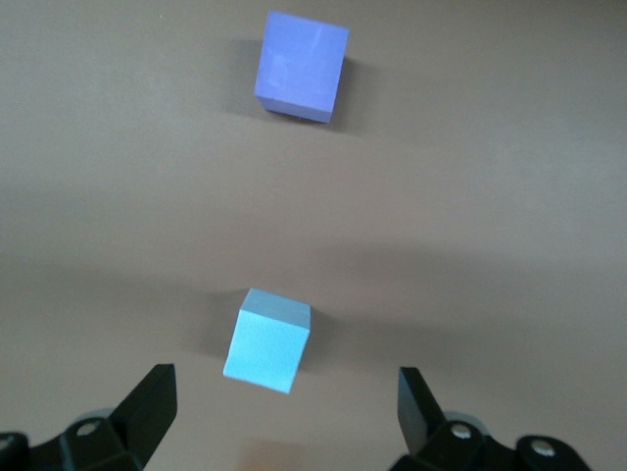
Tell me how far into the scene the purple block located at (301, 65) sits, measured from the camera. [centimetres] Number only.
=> 27.6
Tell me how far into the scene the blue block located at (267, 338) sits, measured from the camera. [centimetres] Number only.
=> 31.0
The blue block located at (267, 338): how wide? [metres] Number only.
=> 0.059
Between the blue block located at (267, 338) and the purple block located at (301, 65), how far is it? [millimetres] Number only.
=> 213
